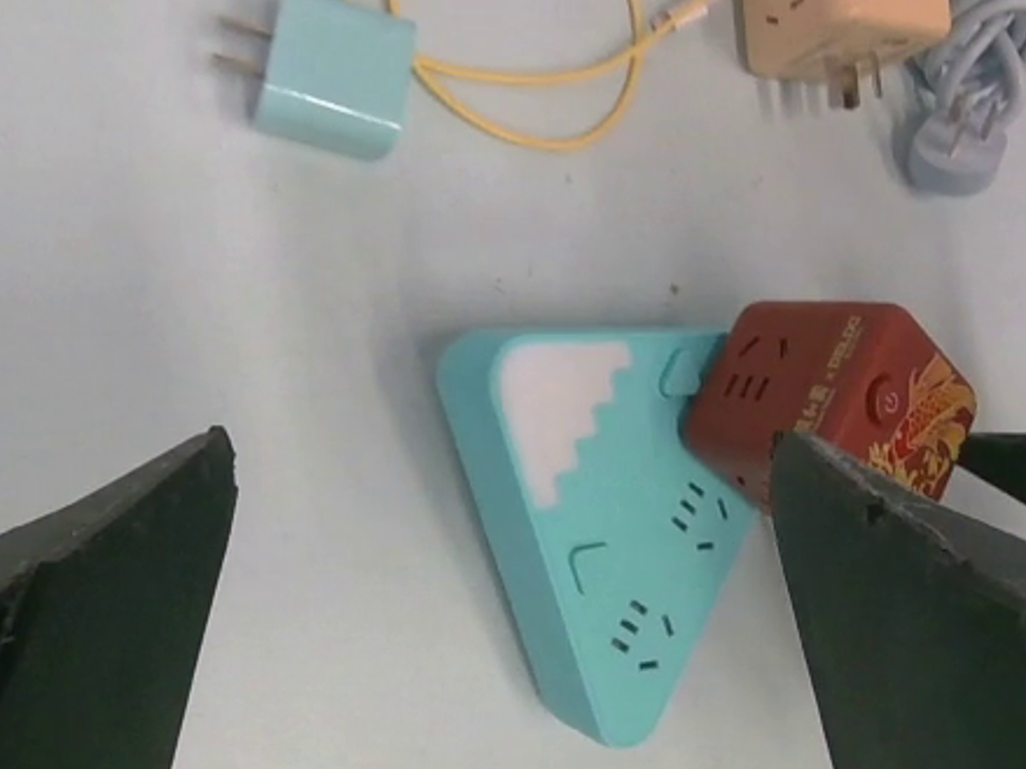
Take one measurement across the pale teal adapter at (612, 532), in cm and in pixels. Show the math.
Physical span ≈ 12.5 cm
Endpoints: (576, 332), (649, 732)
Span in the image = sqrt((649 - 576)^2 + (732 - 332)^2) = 407 px
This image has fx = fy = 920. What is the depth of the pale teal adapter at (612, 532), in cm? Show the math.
Depth = focal length * physical span / span in the image = 920 * 12.5 / 407 = 28.3 cm
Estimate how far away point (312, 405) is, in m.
0.282
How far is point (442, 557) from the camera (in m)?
0.293
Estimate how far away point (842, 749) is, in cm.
11.8
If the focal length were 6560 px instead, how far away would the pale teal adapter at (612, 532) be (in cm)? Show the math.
Depth = focal length * physical span / span in the image = 6560 * 12.5 / 407 = 201.5 cm
